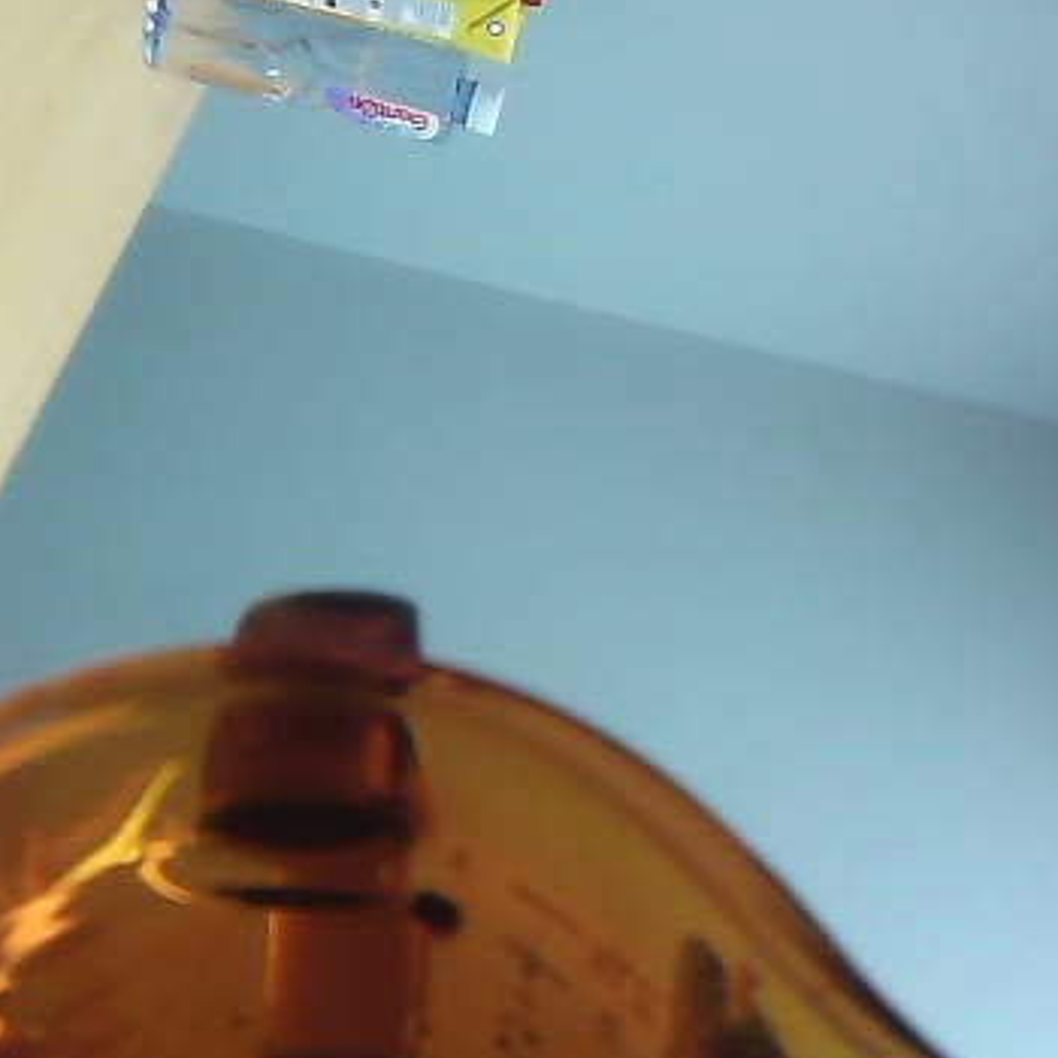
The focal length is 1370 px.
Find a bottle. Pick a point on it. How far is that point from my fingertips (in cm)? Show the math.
Where the fingertips would meet: at (321, 981), depth ≈ 9.6 cm
Bottle: at (213, 34), depth ≈ 90.3 cm
Forward = object depth − fingertip depth = 90.3 − 9.6 = 80.7 cm
Right of the fingertips ≈ -14.6 cm
Down from the fingertips ≈ -30.7 cm
Distance = √(forward² + right² + down²) = √(80.7² + (-14.6)² + (-30.7)²) = 87.6 cm
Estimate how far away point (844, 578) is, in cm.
243.1
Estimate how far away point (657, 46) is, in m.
2.272
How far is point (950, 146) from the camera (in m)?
2.310
